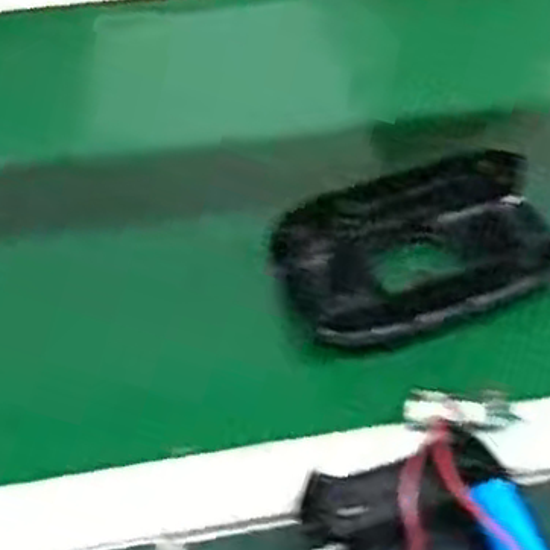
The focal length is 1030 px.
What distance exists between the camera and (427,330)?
54.1cm

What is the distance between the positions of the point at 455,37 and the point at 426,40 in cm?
2.9

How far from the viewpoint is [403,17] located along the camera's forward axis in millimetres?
1031

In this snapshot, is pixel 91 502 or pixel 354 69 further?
pixel 354 69

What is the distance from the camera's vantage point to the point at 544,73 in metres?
1.019

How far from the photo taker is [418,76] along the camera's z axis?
104.9 cm

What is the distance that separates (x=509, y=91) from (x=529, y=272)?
530 mm

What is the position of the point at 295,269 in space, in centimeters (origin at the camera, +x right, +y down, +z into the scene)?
(1.1, -0.2, 54.4)

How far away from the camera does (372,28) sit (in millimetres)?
1044

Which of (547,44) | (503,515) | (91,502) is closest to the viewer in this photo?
(503,515)

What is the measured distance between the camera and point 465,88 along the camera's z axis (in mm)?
1042

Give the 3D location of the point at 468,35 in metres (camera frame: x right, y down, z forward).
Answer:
(0.191, -0.234, 1.024)

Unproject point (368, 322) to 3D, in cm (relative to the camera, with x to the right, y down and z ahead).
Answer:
(4.8, 2.5, 52.7)

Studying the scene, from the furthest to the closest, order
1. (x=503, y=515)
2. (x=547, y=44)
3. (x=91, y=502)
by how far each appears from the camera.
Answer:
1. (x=547, y=44)
2. (x=91, y=502)
3. (x=503, y=515)

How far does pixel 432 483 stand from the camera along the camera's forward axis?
42.9 cm

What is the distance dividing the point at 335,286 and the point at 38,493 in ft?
0.599

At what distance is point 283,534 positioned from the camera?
443 millimetres

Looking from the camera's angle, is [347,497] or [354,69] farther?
[354,69]

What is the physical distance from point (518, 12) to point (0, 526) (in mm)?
745

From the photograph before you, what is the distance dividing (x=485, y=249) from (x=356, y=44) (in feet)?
1.837

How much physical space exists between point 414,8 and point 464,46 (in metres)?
0.063

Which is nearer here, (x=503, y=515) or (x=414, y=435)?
(x=503, y=515)

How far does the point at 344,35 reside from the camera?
3.455 feet
